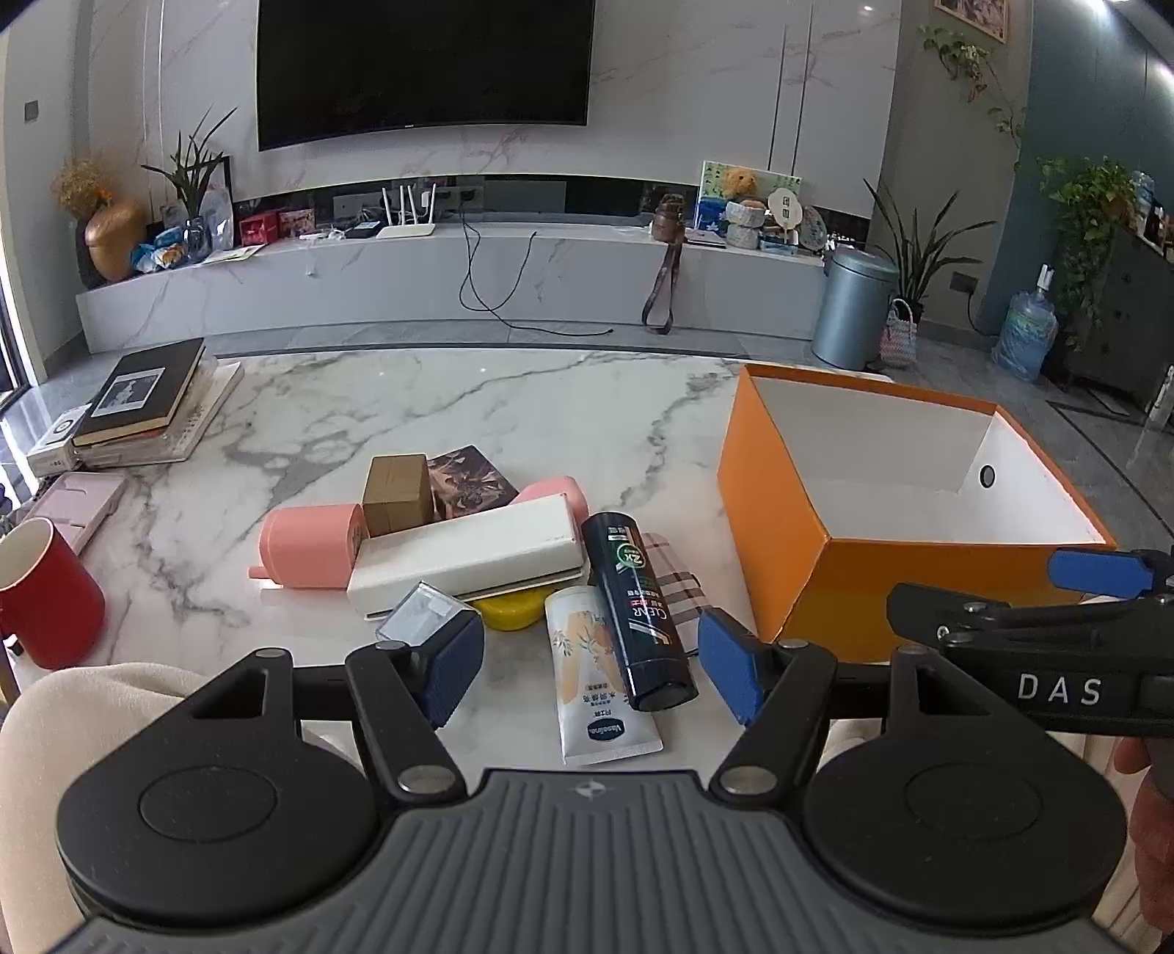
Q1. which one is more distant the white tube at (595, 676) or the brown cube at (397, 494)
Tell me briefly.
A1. The brown cube is further away.

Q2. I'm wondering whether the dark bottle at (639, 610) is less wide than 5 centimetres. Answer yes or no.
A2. Yes

